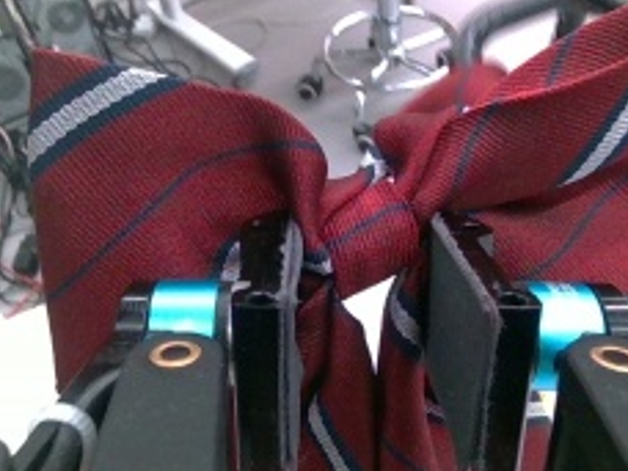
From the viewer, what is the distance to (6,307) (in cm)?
116.4

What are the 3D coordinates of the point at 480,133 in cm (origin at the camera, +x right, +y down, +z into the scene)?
(2.6, -1.6, 9.4)

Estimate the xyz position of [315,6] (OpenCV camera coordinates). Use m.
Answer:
(0.003, -0.678, 1.759)

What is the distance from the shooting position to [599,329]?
0.08m

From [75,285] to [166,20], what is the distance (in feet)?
5.80

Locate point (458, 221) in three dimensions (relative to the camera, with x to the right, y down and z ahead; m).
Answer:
(0.023, -0.002, 0.097)

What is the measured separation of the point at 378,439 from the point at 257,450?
0.04 metres

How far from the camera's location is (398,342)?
0.325ft

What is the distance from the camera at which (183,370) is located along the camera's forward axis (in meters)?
0.07

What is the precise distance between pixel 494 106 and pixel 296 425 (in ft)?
0.18

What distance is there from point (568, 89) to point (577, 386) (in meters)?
0.05

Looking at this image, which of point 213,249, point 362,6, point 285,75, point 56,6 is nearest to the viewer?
point 213,249

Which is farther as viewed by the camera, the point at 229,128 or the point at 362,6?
the point at 362,6

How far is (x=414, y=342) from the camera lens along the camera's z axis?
0.321 ft

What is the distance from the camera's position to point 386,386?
0.332 ft

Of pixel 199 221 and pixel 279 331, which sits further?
pixel 199 221

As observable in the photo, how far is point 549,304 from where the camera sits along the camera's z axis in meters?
0.08

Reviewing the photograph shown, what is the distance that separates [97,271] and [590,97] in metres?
0.08

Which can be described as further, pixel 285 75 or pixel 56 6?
pixel 285 75

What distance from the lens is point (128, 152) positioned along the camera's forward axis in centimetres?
8.9

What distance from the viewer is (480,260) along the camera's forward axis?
3.33 inches

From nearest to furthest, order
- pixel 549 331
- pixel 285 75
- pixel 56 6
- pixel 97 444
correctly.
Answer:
pixel 97 444
pixel 549 331
pixel 56 6
pixel 285 75
